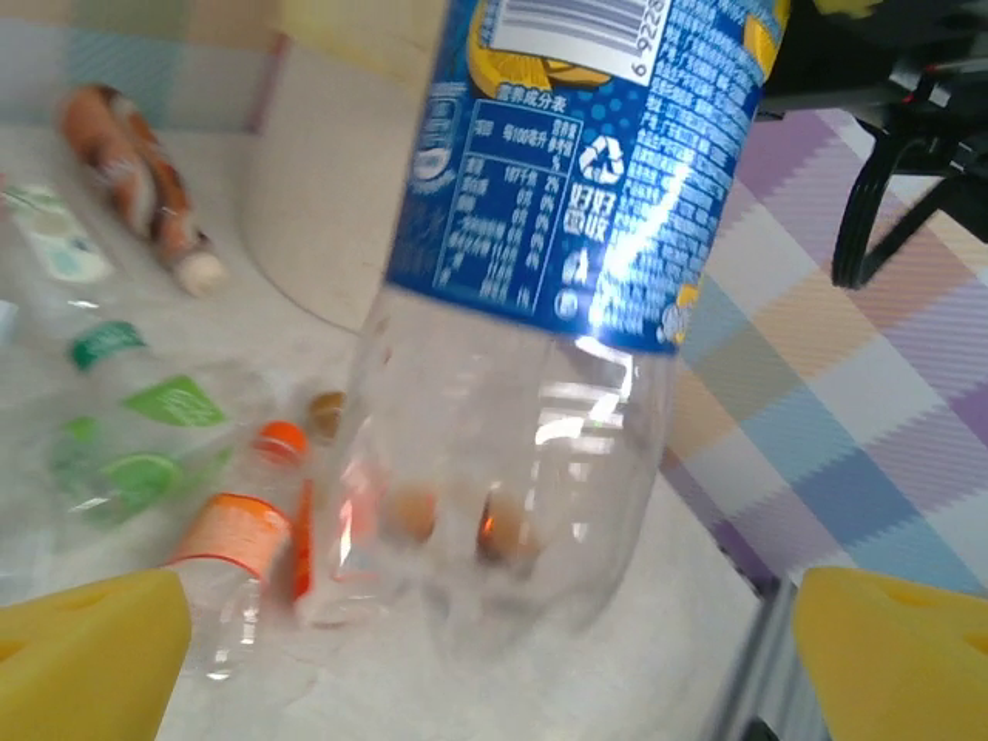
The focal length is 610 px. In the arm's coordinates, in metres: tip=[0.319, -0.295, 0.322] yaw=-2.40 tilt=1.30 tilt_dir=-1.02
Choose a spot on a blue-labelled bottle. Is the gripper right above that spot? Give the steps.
Blue-labelled bottle: pixel (584, 124)
Going straight down, the gripper lands: below the picture
Error right in the picture ≈ -0.016 m
Error up in the picture ≈ 0.051 m
Picture right, in the arm's axes = (cos(yaw), sin(yaw)) = (cos(-2.40), sin(-2.40)) = (-0.737, -0.675)
Picture up, in the arm's axes = (-sin(yaw), cos(yaw)) = (0.675, -0.737)
Move = error right × picture right + error up × picture up = -0.016 × (-0.737, -0.675) + 0.051 × (0.675, -0.737) = (0.046, -0.027) m
New position = tip + move = (0.319, -0.295) + (0.046, -0.027) = (0.365, -0.322) m
Length of the move = √(0.046² + (-0.027)²) = 0.053 m
Lined up (within 0.02 m)? 0.053 ≥ 0.02, so no
